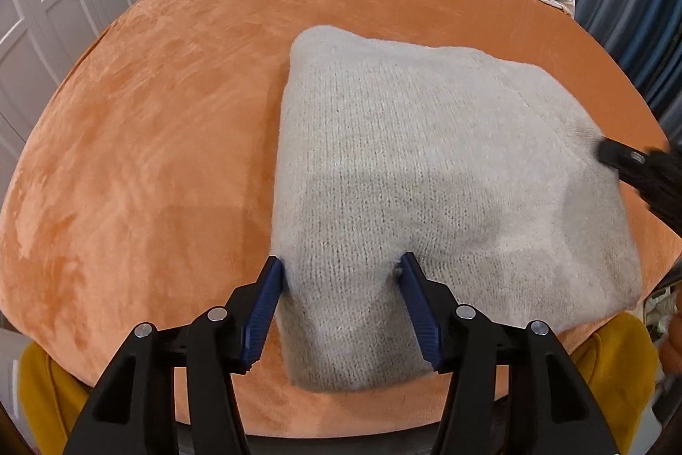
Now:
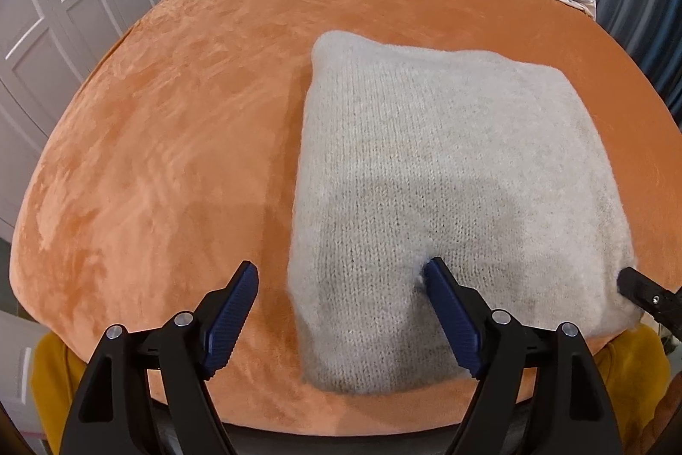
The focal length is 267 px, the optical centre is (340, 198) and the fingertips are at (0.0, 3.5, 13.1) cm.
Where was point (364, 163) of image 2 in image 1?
[348, 160]
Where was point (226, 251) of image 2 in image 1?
[203, 255]
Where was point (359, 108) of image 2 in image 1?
[343, 105]
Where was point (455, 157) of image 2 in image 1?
[442, 149]
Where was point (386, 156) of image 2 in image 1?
[371, 152]
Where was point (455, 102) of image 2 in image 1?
[439, 99]
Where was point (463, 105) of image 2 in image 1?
[447, 101]
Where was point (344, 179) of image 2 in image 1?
[328, 176]
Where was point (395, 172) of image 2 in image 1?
[380, 167]
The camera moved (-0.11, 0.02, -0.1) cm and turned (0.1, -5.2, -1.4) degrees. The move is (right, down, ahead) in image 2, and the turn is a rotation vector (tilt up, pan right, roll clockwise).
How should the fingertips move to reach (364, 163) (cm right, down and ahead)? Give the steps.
Same point in image 1: (348, 160)
Lens distortion: small
With the camera's turn undone = (348, 160) rotated by (-0.1, 5.2, 1.4) degrees = (373, 161)
Shift in x = 373 - 364 = 9 px, too small to triangulate
Depth ≈ 14.0 cm
Right of the camera = (x - centre x) · depth / focal length = (364 - 340) · 14.0 / 267 = 1.3 cm
Down from the camera = (y - centre y) · depth / focal length = (163 - 198) · 14.0 / 267 = -1.8 cm
Offset = (right, down, depth) - fingertips = (1.3, -1.8, 14.0) - (0.0, 3.5, 13.1) = (1.3, -5.3, 0.9) cm
Between the fingers? no
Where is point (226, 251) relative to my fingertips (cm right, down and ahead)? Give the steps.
Same point in image 1: (203, 255)
Lens distortion: too large to triangulate
Depth ≈ 18.2 cm
Right of the camera ≈ -8.5 cm
Down from the camera ≈ 4.0 cm
Offset = (right, down, depth) - fingertips = (-8.5, 4.0, 18.2) - (0.0, 3.5, 13.1) = (-8.5, 0.5, 5.1) cm
Between the fingers? no
